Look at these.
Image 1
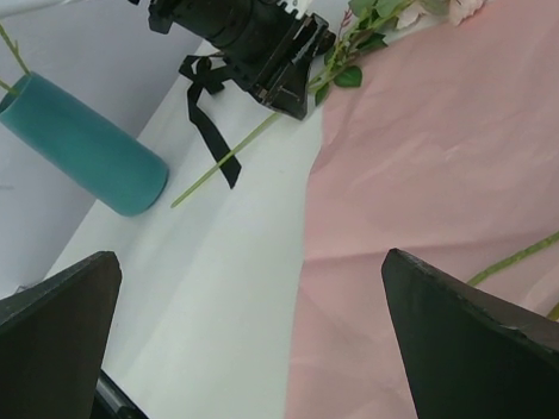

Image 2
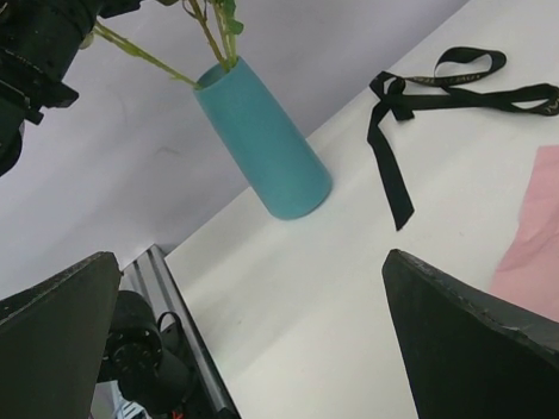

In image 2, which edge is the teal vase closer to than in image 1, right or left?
right
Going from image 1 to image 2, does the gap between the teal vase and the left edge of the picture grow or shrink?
grow
